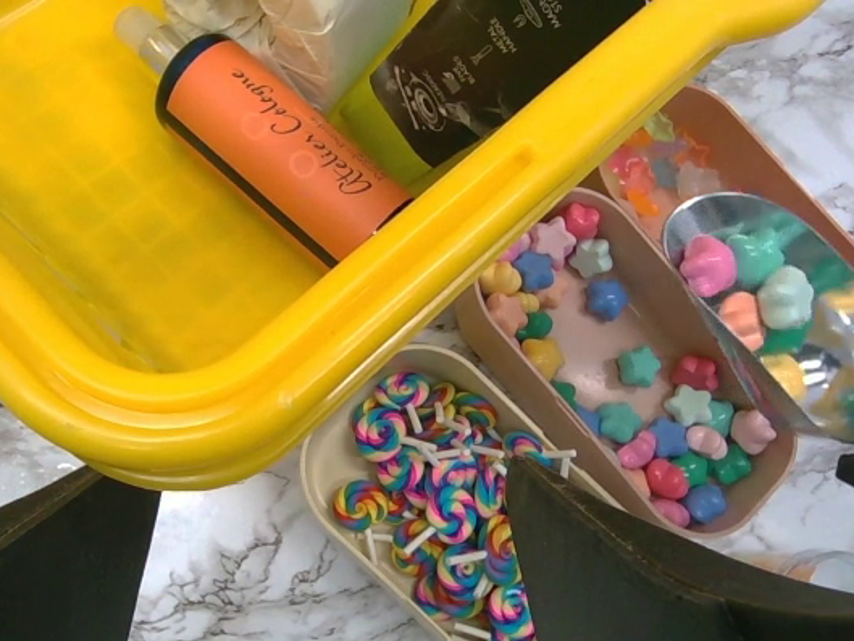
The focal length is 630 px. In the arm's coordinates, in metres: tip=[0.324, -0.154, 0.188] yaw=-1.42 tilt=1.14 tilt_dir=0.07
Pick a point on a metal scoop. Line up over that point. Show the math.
Metal scoop: pixel (757, 213)
Where the gripper would land: (284, 520)
Gap right in the picture ≈ 0.247 m
Gap up in the picture ≈ 0.159 m
Picture right, in the arm's axes = (cos(yaw), sin(yaw)) = (cos(-1.42), sin(-1.42)) = (0.150, -0.989)
Picture up, in the arm's axes = (-sin(yaw), cos(yaw)) = (0.989, 0.150)
Move = gap right · picture right + gap up · picture up = 0.247 · (0.150, -0.989) + 0.159 · (0.989, 0.150) = (0.194, -0.220) m
New position = tip + move = (0.324, -0.154) + (0.194, -0.220) = (0.518, -0.374) m
Distance to move = √(0.194² + (-0.220)²) = 0.293 m
Lined up to begin with (within 0.02 m)? 0.293 ≥ 0.02, so no
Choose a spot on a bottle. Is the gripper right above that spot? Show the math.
Bottle: pixel (223, 100)
Where the gripper would land: (284, 520)
Gap right in the picture ≈ -0.036 m
Gap up in the picture ≈ 0.184 m
Picture right, in the arm's axes = (cos(yaw), sin(yaw)) = (cos(-1.42), sin(-1.42)) = (0.150, -0.989)
Picture up, in the arm's axes = (-sin(yaw), cos(yaw)) = (0.989, 0.150)
Move = gap right · picture right + gap up · picture up = -0.036 · (0.150, -0.989) + 0.184 · (0.989, 0.150) = (0.177, 0.063) m
New position = tip + move = (0.324, -0.154) + (0.177, 0.063) = (0.501, -0.091) m
Distance to move = √(0.177² + 0.063²) = 0.188 m
Lined up (within 0.02 m)? 0.188 ≥ 0.02, so no
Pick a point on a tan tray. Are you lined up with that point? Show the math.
Tan tray: pixel (661, 318)
Where the gripper would land: (284, 520)
Gap right in the picture ≈ 0.204 m
Gap up in the picture ≈ 0.109 m
Picture right, in the arm's axes = (cos(yaw), sin(yaw)) = (cos(-1.42), sin(-1.42)) = (0.150, -0.989)
Picture up, in the arm's axes = (-sin(yaw), cos(yaw)) = (0.989, 0.150)
Move = gap right · picture right + gap up · picture up = 0.204 · (0.150, -0.989) + 0.109 · (0.989, 0.150) = (0.138, -0.185) m
New position = tip + move = (0.324, -0.154) + (0.138, -0.185) = (0.462, -0.339) m
Distance to move = √(0.138² + (-0.185)²) = 0.231 m
Lined up (within 0.02 m)? 0.231 ≥ 0.02, so no
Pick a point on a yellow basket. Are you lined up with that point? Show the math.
Yellow basket: pixel (136, 314)
Where the gripper would land: (284, 520)
Gap right in the picture ≈ -0.076 m
Gap up in the picture ≈ 0.100 m
Picture right, in the arm's axes = (cos(yaw), sin(yaw)) = (cos(-1.42), sin(-1.42)) = (0.150, -0.989)
Picture up, in the arm's axes = (-sin(yaw), cos(yaw)) = (0.989, 0.150)
Move = gap right · picture right + gap up · picture up = -0.076 · (0.150, -0.989) + 0.100 · (0.989, 0.150) = (0.088, 0.090) m
New position = tip + move = (0.324, -0.154) + (0.088, 0.090) = (0.412, -0.064) m
Distance to move = √(0.088² + 0.090²) = 0.126 m
Lined up (within 0.02 m)? 0.126 ≥ 0.02, so no
